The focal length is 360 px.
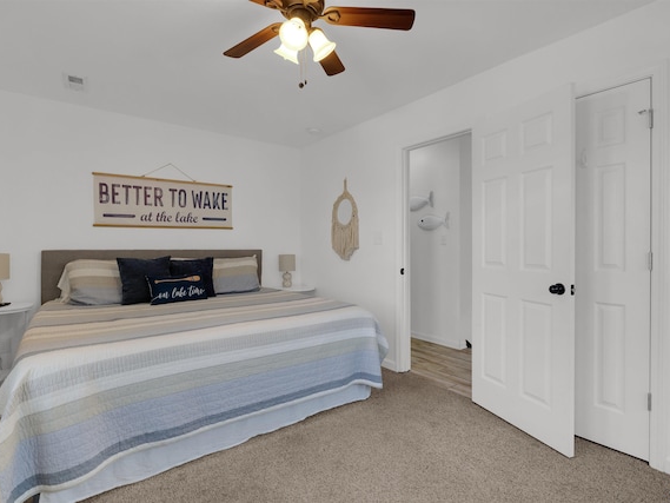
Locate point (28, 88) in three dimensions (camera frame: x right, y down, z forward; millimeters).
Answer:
(-2422, -1287, 2904)

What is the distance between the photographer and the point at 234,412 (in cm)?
206

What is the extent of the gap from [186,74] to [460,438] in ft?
10.1

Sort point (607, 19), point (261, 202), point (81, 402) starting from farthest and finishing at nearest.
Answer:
point (261, 202) > point (607, 19) > point (81, 402)

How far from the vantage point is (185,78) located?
8.86ft

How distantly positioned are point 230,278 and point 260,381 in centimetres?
161

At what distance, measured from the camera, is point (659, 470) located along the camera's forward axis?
1.78 meters

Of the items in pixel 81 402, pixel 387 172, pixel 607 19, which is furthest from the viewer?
pixel 387 172

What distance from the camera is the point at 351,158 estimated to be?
150 inches

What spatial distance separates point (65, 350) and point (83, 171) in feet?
7.23

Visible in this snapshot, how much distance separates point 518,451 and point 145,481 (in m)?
1.98

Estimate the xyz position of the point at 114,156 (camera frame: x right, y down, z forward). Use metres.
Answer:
(-2.06, -0.89, 3.42)

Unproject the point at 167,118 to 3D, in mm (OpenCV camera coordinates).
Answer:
(-1624, -1295, 3539)

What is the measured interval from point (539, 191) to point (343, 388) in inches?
70.1

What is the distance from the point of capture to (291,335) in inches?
90.3

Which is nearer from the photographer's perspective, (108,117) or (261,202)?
(108,117)

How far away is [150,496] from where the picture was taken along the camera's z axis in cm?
170

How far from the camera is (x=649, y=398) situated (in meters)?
1.84

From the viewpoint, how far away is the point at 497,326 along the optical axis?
2.39 meters

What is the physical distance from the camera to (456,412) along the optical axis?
2.47m

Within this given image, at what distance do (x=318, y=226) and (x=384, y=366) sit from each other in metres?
1.78

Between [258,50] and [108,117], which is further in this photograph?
[108,117]

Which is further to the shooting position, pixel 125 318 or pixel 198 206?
pixel 198 206
